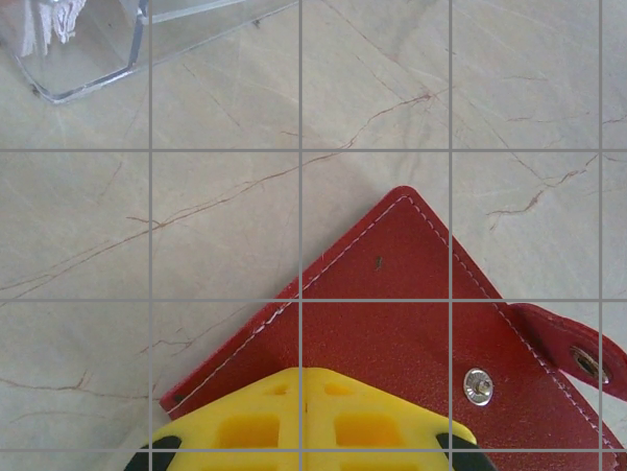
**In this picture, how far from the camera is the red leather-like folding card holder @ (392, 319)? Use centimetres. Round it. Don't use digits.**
eleven centimetres

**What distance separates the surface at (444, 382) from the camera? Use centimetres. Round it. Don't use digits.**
eleven centimetres

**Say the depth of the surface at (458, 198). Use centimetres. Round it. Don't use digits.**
fourteen centimetres

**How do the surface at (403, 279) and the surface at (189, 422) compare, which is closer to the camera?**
the surface at (189, 422)

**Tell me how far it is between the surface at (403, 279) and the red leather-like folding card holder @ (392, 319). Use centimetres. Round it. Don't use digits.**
one centimetre

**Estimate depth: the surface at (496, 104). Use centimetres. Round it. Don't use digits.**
fifteen centimetres

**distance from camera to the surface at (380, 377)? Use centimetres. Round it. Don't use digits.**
ten centimetres

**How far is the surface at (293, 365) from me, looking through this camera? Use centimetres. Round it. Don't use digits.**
ten centimetres

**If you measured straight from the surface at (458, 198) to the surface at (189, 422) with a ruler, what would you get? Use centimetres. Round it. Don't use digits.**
eleven centimetres

